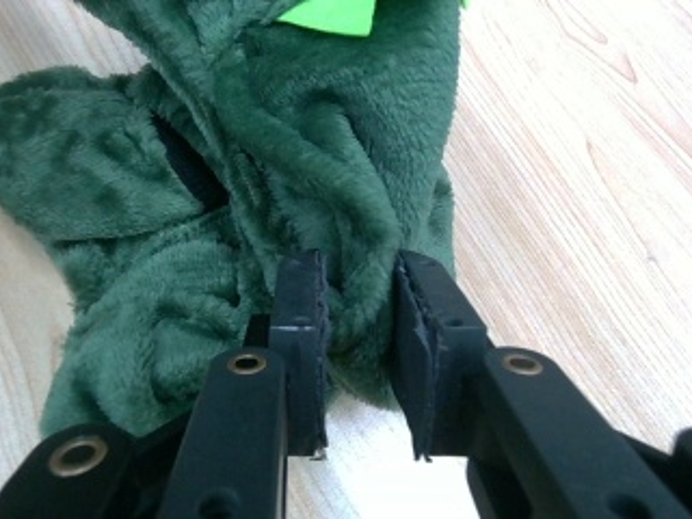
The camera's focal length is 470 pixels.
is pixel (x=163, y=35) more distant from the lens than pixel (x=169, y=286)
Format: JSON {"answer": false}
Pixel (x=522, y=46) — depth, in centimeters? Format: JSON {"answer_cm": 23.4}
Please determine how far apart pixel (x=171, y=50) and pixel (x=35, y=163) are. (Unit: centimeters) Format: JSON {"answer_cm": 7.0}
i need the depth for pixel (x=35, y=163)
(Unit: centimeters) Format: JSON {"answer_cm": 13.3}
Given pixel (x=171, y=50) and pixel (x=539, y=44), return the one closer to the camera. Format: JSON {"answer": "pixel (x=171, y=50)"}
